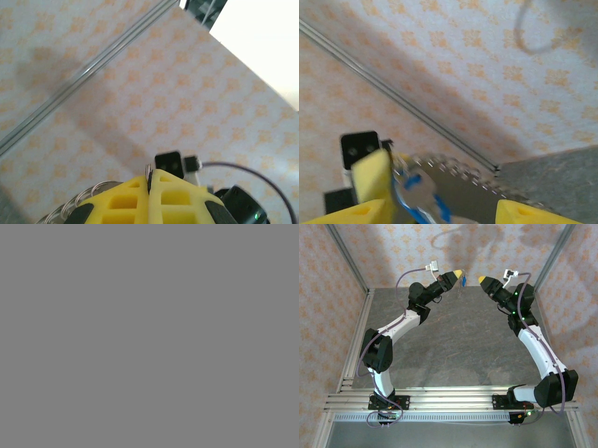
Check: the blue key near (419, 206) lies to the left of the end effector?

Yes.

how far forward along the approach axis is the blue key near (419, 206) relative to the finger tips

4.7 centimeters.

